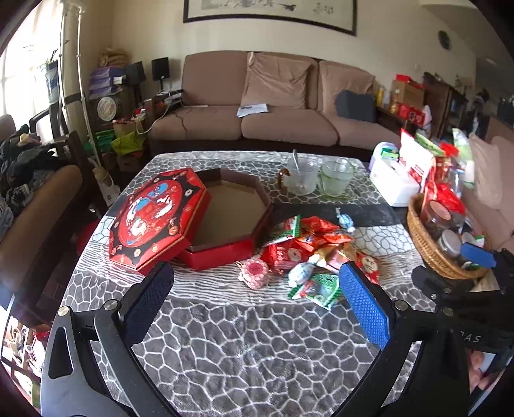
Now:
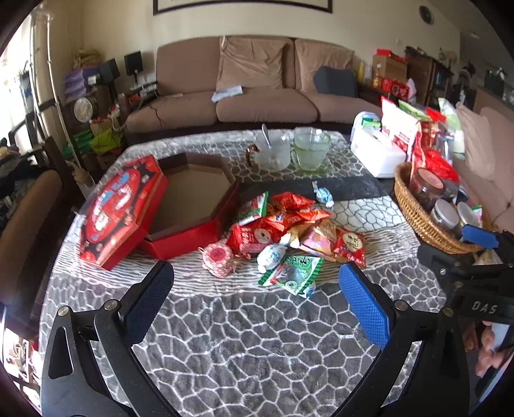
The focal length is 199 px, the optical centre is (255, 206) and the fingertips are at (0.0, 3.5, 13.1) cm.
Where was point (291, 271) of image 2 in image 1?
[318, 286]
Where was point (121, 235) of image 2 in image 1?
[164, 244]
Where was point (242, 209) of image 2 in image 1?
[275, 229]
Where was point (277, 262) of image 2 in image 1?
[306, 278]
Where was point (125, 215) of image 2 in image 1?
[168, 225]
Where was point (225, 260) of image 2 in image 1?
[263, 275]
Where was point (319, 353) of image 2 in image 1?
[337, 358]
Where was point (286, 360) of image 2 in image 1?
[309, 363]
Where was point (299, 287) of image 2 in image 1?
[326, 301]
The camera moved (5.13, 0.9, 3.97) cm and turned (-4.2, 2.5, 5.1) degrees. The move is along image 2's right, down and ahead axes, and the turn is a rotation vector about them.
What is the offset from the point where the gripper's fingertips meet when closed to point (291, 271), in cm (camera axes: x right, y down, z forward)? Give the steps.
In image 1: (318, 286)
Lens distortion: too large to triangulate
Depth by eye ~ 28.4 cm
Right of the camera ~ 5.4 cm
Down from the camera ~ 9.7 cm
From the fingertips = (right, down, depth) - fingertips = (5.4, 9.7, 28.4) - (0.0, 3.5, 13.1) = (5.4, 6.2, 15.3) cm
Between the fingers? no
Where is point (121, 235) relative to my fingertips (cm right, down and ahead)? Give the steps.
In image 1: (164, 244)
Lens distortion: too large to triangulate
Depth by eye ~ 25.0 cm
Right of the camera ~ -20.5 cm
Down from the camera ~ 4.4 cm
From the fingertips = (right, down, depth) - fingertips = (-20.5, 4.4, 25.0) - (0.0, 3.5, 13.1) = (-20.5, 0.9, 11.9) cm
Between the fingers? no
